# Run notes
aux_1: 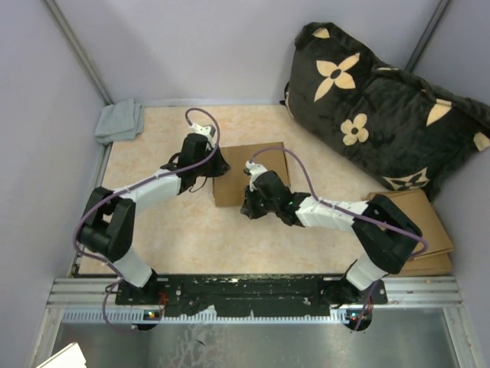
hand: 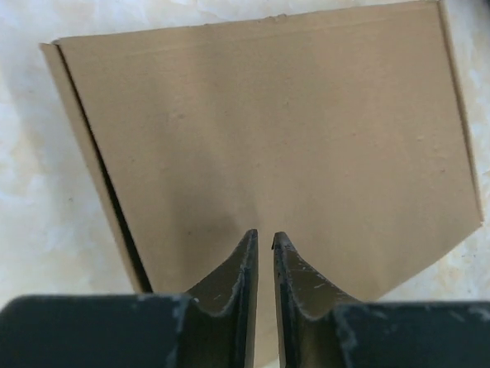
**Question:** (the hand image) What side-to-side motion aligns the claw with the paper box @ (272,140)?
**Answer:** Right 0.001 metres.

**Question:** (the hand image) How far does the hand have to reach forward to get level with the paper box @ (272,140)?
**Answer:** 0.067 metres.

